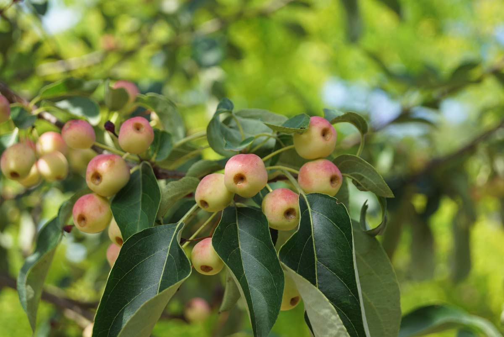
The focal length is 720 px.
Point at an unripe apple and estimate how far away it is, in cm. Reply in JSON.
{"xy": [106, 175], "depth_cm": 40.6}
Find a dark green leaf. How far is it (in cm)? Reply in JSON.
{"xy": [136, 201], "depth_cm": 40.6}
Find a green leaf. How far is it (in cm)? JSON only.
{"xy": [42, 260], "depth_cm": 42.3}
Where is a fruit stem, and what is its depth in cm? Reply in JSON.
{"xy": [199, 229], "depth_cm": 40.3}
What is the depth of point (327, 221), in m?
0.38
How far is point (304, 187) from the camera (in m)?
0.40
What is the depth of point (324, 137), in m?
0.40
